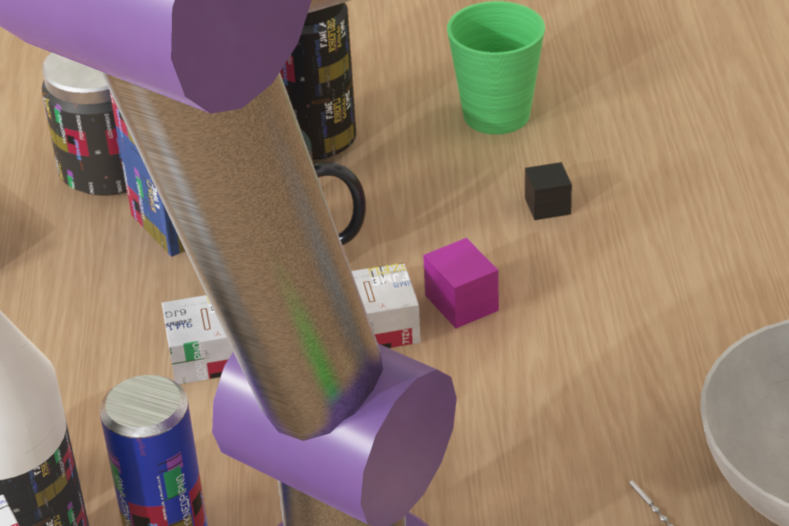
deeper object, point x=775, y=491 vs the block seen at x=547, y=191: the block seen at x=547, y=191
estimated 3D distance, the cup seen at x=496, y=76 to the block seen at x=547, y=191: 0.1m
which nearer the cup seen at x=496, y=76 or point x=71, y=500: point x=71, y=500
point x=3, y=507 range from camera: 1.0m
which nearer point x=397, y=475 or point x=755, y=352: point x=397, y=475
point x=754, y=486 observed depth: 1.1m
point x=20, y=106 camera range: 1.6m
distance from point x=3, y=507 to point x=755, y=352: 0.5m
